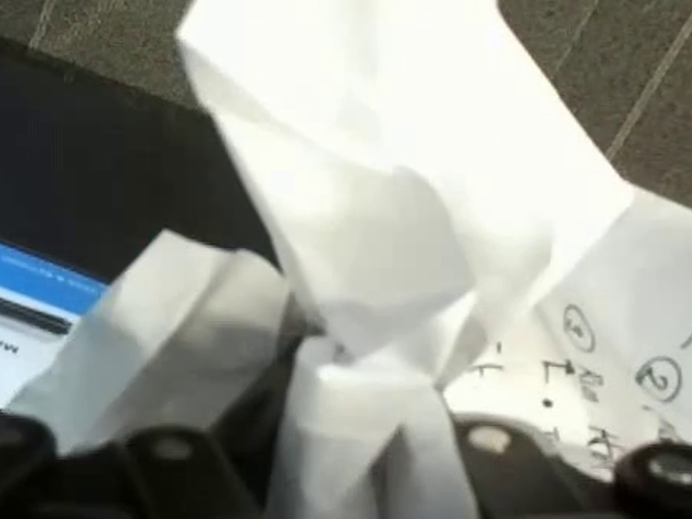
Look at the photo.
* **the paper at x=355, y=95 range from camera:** 138mm
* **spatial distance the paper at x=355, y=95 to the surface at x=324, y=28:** 9mm
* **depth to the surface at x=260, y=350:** 151mm
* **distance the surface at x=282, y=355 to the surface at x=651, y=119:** 1001mm
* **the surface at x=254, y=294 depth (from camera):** 157mm
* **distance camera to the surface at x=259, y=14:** 136mm
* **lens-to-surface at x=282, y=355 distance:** 151mm
